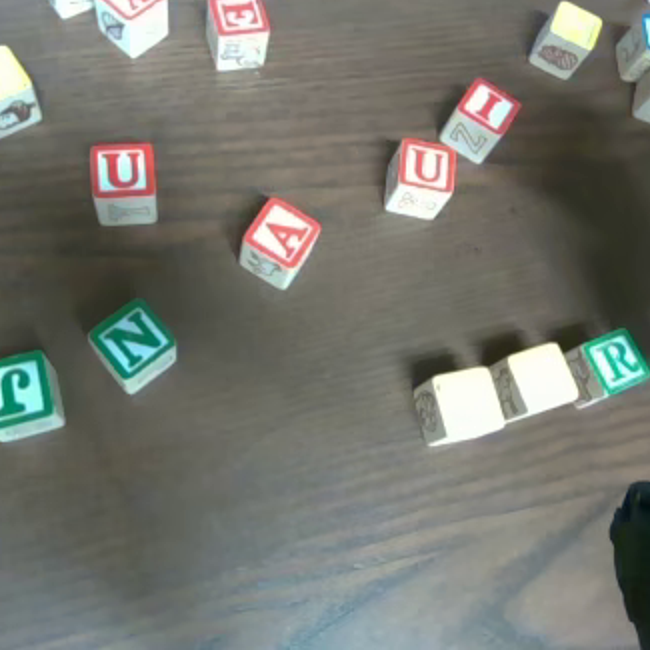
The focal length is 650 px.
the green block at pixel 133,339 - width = 31 millimeters
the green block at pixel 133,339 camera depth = 289 millimeters
